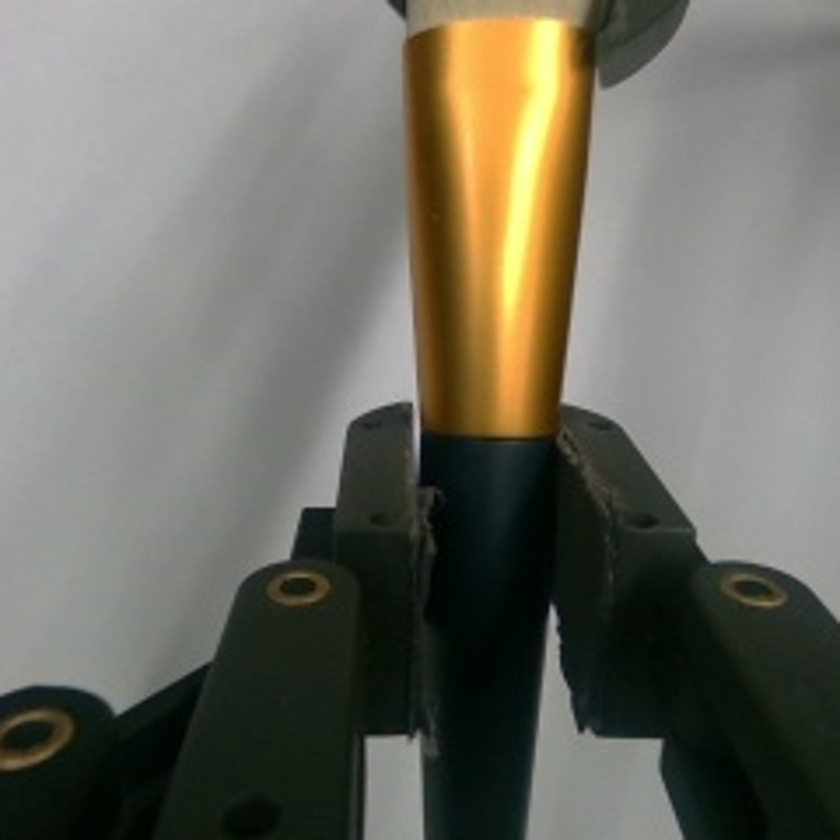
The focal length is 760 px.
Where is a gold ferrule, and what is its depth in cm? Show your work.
Location: (498, 75)
Endpoints: (411, 227), (579, 227)
Apparent span = 579 - 411 = 168 px
Physical span ≈ 1.8 cm
Distance from the camera = focal length * physical span / apparent span = 760 * 1.8 / 168 = 8.1 cm
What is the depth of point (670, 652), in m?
0.074
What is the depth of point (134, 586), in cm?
17.8
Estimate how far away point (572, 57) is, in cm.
7.5
